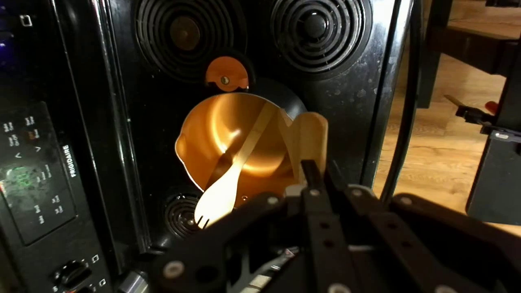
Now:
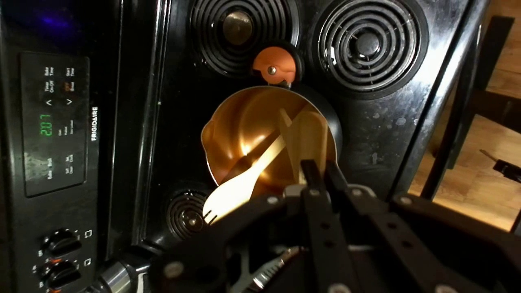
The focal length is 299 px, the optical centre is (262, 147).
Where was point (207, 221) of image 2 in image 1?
[201, 226]
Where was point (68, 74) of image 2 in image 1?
[28, 123]
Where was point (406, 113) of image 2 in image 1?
[365, 84]
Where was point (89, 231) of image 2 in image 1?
[96, 256]
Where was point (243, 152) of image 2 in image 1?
[221, 150]
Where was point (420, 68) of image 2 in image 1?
[369, 39]
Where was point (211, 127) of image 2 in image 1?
[183, 139]
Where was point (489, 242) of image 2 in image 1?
on the gripper
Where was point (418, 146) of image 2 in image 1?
[381, 113]
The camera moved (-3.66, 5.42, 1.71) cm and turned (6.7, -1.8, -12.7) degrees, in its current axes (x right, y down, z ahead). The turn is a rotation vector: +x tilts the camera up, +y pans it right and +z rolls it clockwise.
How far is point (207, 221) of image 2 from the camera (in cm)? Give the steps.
Same point in image 1: (201, 226)
Lens distortion: small
Without the rotation = (201, 226) rotated by (-6.7, 1.8, 12.7) degrees = (188, 249)
Disparity in y = 249 - 221 = 28 px
Pixels from centre = 249 - 147 = 102 px
Depth = (focal length * move down - pixels from centre * move ahead) / disparity = (299 * 5.42 - 102 * 1.71) / 28 = (1620.58 - 174.42) / 28 = 1446.16 / 28 = 51.6 cm
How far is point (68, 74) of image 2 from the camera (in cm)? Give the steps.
Same point in image 1: (28, 123)
Lens distortion: small
Without the rotation = (28, 123) rotated by (-6.7, 1.8, 12.7) degrees = (52, 110)
Disparity in y = 110 - 74 = 36 px
Pixels from centre = 110 - 147 = -37 px
Depth = (focal length * move down - pixels from centre * move ahead) / disparity = (299 * 5.42 - (-37) * 1.71) / 36 = (1620.58 - (-63.27)) / 36 = 1683.85 / 36 = 46.8 cm
